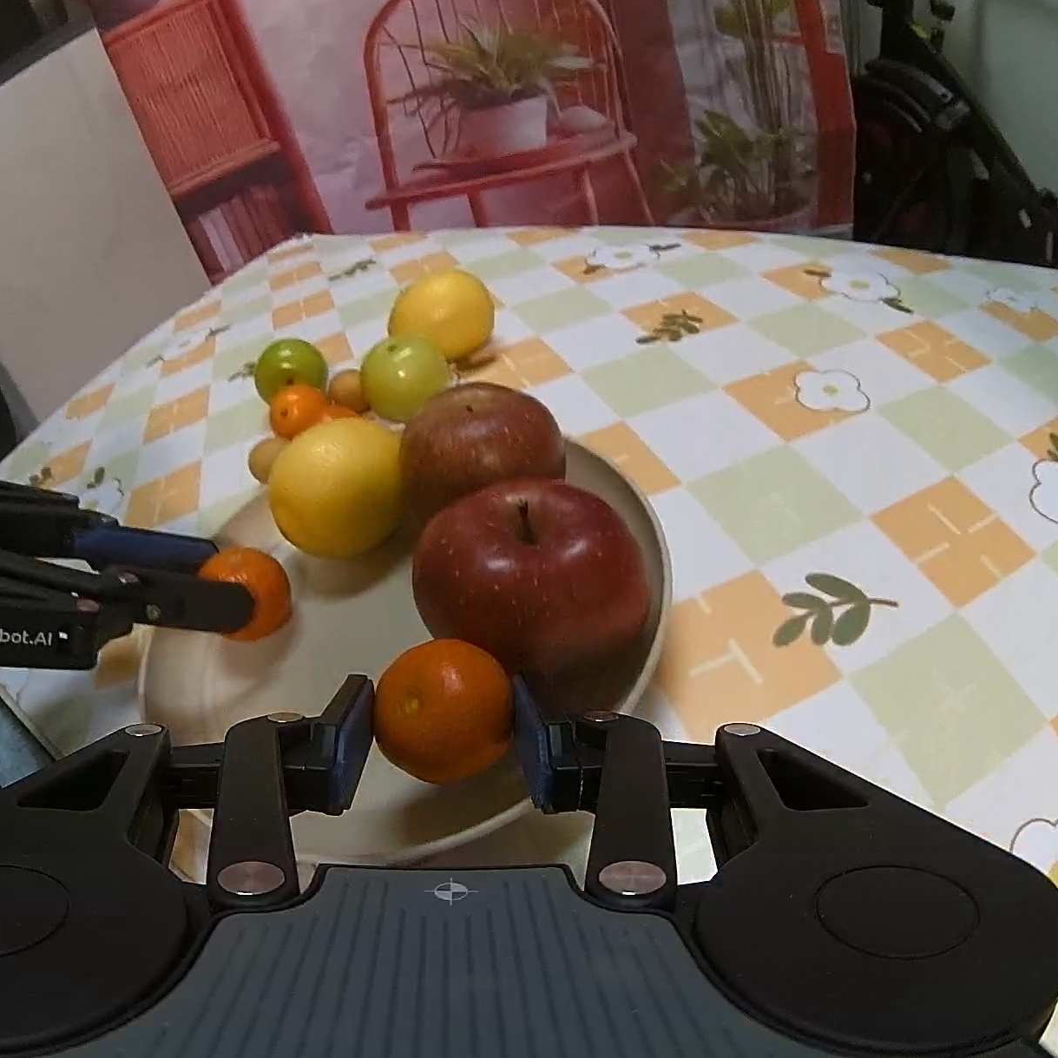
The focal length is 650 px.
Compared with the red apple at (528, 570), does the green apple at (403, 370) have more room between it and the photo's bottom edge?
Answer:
yes
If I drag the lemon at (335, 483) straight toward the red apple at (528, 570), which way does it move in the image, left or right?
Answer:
right
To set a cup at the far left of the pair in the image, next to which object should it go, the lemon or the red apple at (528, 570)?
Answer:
the lemon
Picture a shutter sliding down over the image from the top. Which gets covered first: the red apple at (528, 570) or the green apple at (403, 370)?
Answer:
the green apple
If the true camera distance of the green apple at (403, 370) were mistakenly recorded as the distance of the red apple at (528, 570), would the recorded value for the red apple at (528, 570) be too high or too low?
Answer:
too high
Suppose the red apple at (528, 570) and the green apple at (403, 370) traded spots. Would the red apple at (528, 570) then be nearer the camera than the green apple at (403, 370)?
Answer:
no
